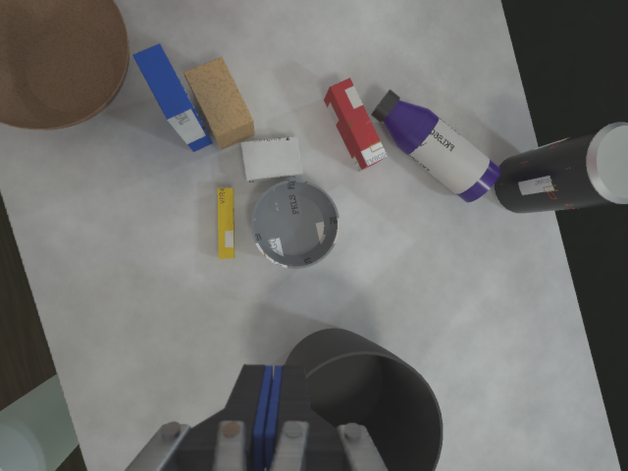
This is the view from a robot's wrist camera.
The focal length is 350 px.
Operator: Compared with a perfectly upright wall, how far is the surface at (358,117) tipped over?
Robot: 90°.
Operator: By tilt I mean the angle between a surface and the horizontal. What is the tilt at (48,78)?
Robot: 0°.
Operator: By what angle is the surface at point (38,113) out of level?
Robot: 54°.
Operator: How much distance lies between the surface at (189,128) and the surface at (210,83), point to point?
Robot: 5.0 centimetres.
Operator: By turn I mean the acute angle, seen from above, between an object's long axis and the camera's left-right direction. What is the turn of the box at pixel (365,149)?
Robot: 63°.
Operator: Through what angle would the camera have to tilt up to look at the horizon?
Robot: 82°.
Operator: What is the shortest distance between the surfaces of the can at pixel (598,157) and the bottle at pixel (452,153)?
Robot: 1.5 centimetres.
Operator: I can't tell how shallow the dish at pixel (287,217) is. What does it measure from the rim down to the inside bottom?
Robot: 2.2 centimetres.
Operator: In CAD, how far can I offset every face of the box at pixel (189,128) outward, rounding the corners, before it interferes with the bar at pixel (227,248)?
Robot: 4.4 centimetres.
